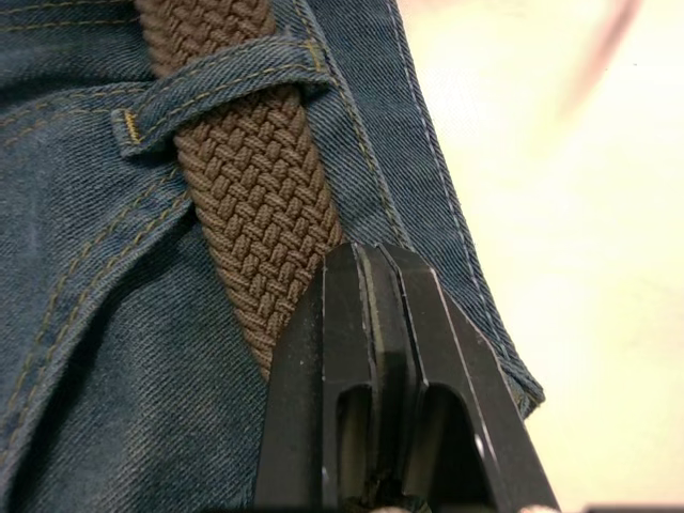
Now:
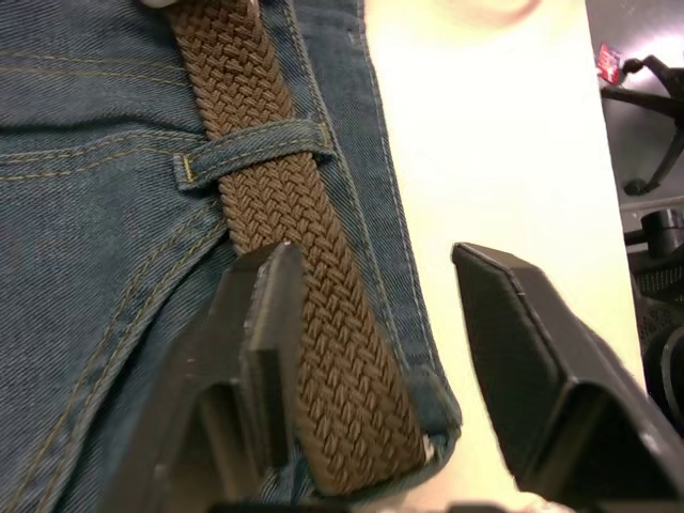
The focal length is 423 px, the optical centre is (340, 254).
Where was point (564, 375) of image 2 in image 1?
on the gripper
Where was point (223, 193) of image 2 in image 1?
moved
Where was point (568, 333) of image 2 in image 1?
on the gripper
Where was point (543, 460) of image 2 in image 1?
on the gripper
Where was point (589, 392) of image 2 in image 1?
on the gripper
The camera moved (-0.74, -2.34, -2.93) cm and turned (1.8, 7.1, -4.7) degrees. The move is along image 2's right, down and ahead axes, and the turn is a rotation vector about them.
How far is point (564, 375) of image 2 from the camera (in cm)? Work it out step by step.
Match in image 1: it moves with the camera, so can't triangulate
Depth by eye ≈ 5.8 cm
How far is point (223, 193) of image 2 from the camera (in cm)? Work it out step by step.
Match in image 1: it moved, so can't triangulate
Depth by eye ≈ 11.4 cm
